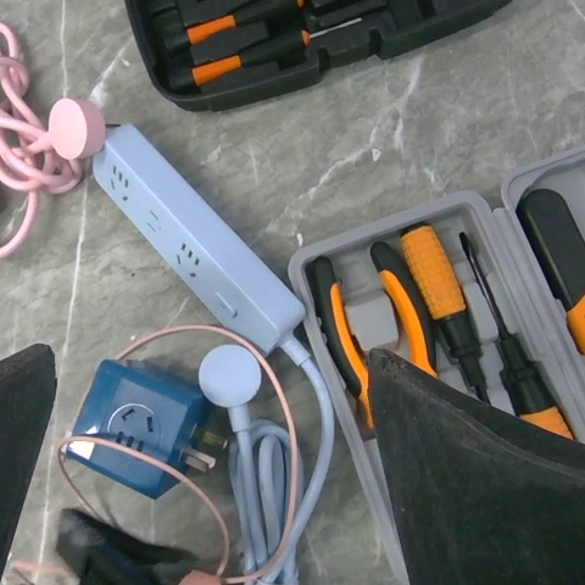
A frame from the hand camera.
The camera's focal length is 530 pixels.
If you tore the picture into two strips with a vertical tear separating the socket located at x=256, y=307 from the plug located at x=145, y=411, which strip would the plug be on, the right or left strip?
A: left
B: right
A: left
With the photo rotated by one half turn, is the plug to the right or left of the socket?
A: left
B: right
B: right
